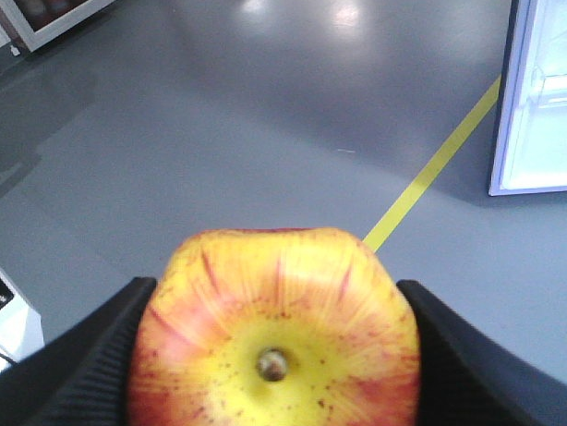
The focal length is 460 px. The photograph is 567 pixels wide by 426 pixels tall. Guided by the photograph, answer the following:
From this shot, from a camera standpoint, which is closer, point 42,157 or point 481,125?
point 481,125

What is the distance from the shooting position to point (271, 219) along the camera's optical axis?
1.57 metres

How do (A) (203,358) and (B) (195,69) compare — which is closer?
(A) (203,358)

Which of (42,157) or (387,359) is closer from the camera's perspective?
(387,359)

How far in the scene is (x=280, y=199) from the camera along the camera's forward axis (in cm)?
162.6

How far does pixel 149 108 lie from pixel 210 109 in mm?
348

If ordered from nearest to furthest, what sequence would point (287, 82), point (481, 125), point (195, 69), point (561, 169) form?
point (561, 169) < point (481, 125) < point (287, 82) < point (195, 69)

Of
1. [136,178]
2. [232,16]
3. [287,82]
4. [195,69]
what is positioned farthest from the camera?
[232,16]

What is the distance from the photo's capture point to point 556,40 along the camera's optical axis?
96.7cm

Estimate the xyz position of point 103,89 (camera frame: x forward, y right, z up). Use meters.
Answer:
(2.475, -0.982, 0.679)

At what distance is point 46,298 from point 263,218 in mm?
786

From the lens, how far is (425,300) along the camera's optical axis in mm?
105

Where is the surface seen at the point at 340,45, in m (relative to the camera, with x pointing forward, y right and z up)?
(2.226, 0.279, 0.824)

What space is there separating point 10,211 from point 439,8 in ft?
7.18

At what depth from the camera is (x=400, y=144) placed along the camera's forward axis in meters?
1.67

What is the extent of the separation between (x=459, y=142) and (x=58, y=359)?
1.68 m

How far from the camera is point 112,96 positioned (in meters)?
2.40

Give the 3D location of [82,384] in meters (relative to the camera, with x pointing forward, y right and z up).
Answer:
(0.073, -0.032, -0.027)

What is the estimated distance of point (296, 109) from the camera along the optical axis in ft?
6.44

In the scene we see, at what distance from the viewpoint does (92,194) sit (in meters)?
1.89

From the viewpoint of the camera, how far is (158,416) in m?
0.09

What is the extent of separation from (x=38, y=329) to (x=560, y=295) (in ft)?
3.85

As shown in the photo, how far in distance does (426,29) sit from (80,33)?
89.46 inches
